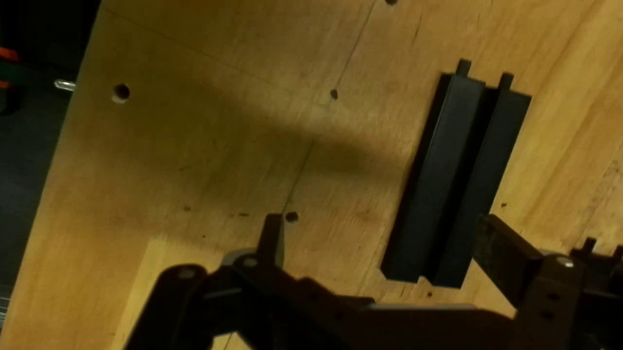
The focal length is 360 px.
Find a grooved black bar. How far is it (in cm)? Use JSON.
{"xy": [435, 168], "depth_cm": 25.3}
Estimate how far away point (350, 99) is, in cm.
23.8
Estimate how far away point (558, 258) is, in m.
0.118
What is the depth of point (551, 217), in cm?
29.3
